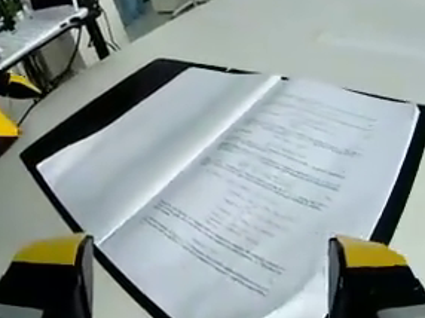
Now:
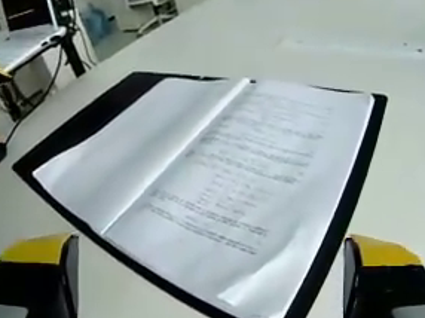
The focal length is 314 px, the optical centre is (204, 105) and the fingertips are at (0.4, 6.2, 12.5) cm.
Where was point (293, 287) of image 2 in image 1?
out of view
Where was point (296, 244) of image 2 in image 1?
[313, 288]
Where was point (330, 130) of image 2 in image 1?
[369, 145]
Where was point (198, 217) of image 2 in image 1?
[205, 241]
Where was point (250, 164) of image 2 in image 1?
[272, 181]
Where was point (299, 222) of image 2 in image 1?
[320, 260]
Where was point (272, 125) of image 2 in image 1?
[302, 135]
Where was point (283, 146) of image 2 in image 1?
[312, 162]
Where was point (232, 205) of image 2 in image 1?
[245, 231]
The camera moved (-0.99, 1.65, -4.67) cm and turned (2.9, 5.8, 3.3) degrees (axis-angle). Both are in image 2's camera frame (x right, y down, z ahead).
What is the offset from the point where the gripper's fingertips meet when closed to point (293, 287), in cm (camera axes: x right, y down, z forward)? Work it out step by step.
Match in image 1: out of view, so can't triangulate
Depth: about 18.9 cm
Right of the camera: about 6.3 cm
Down from the camera: about 12.8 cm
From the fingertips = (right, down, depth) - fingertips = (6.3, 12.8, 18.9) - (0.4, 6.2, 12.5) = (5.9, 6.6, 6.4) cm
If I closed now, would that point be between the fingertips? no
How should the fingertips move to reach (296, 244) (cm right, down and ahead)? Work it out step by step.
Match in image 1: (313, 288)
Lens distortion: too large to triangulate
Depth: about 21.7 cm
Right of the camera: about 7.0 cm
Down from the camera: about 10.6 cm
From the fingertips = (right, down, depth) - fingertips = (7.0, 10.6, 21.7) - (0.4, 6.2, 12.5) = (6.6, 4.4, 9.2) cm
If I closed now, would that point be between the fingertips? no
